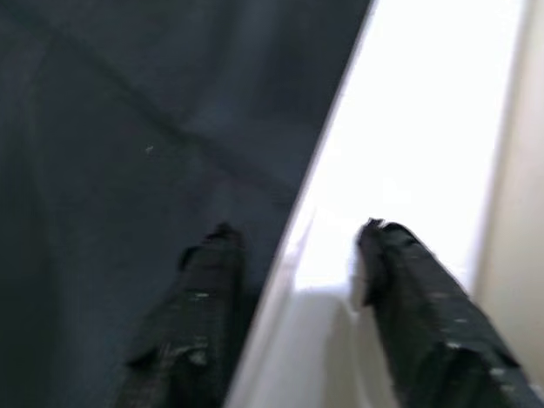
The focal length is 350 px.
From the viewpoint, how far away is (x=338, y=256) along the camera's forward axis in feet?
0.337

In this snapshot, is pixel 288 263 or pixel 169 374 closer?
pixel 169 374

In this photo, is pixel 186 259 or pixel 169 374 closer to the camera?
pixel 169 374

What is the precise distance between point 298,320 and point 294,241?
0.022m

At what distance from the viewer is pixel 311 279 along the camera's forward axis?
0.100m

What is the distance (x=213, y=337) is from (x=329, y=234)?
52 mm

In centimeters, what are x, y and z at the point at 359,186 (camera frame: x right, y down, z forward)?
(2.7, -0.5, 11.2)

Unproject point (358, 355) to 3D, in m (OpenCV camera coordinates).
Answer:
(0.023, 0.040, 0.094)

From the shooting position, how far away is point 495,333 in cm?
6.2

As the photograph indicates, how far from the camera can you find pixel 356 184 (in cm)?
11.2

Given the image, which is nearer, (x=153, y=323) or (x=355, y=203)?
(x=153, y=323)

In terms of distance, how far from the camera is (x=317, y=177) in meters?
0.112

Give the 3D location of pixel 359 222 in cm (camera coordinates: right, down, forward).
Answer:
(2.7, 0.6, 10.7)

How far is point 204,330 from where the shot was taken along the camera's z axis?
6.2 cm

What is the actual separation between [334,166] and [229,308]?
0.061 m

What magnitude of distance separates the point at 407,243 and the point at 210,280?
0.151ft

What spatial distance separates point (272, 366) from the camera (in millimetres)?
92

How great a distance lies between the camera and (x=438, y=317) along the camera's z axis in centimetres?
6.3

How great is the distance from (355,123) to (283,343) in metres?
0.074

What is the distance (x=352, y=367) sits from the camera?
0.307 feet

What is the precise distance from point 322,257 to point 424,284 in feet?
0.118
